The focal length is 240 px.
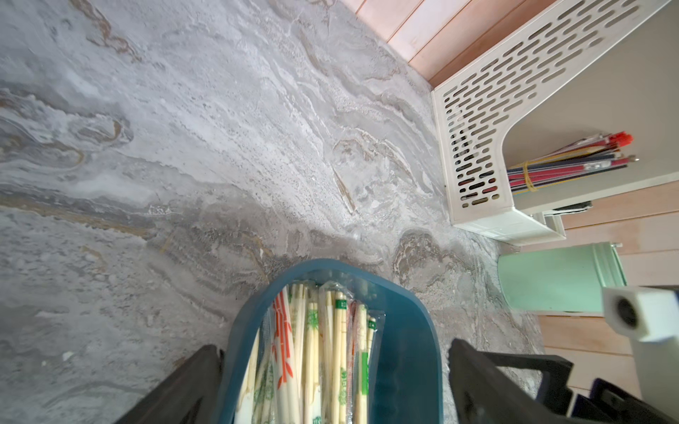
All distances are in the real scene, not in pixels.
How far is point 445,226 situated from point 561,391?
211mm

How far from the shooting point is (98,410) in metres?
0.119

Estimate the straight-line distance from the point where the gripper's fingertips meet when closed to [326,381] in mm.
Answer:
86

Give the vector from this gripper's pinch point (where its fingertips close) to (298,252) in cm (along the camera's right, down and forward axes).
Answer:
(-3.1, -2.2, 11.1)

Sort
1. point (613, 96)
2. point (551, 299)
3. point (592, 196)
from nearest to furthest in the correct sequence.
point (613, 96), point (592, 196), point (551, 299)

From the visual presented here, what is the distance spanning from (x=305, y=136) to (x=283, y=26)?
122mm

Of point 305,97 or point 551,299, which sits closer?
point 305,97

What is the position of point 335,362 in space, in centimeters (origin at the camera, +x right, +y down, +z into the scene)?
(0.1, 9.5, 16.5)

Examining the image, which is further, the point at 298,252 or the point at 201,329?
the point at 298,252

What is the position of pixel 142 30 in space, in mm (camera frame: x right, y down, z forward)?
(-137, -127, 171)

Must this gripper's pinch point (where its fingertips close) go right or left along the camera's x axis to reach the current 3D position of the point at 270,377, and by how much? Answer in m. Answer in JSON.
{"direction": "left", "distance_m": 0.038}

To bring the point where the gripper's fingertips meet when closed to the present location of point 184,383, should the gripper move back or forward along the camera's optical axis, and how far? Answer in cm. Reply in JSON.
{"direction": "back", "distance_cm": 2.2}

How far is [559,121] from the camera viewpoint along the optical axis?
31.0 centimetres

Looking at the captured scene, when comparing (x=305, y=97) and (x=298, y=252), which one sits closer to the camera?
(x=298, y=252)

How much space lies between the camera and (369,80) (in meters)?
0.336

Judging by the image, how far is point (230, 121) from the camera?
0.196m

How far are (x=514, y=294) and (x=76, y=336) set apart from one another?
0.567 m

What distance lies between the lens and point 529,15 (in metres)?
0.395

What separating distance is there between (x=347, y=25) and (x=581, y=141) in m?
0.326

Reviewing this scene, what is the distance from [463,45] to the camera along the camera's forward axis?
17.20 inches

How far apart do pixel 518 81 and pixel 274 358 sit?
1.470 ft

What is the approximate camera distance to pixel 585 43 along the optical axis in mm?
289

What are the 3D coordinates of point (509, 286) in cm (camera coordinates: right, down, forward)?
(32.8, 12.0, 44.1)

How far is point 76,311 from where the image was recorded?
0.122m

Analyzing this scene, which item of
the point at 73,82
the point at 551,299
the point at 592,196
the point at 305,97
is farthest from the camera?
the point at 551,299

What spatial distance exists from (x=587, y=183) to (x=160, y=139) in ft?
1.480

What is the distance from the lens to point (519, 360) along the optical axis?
223 mm
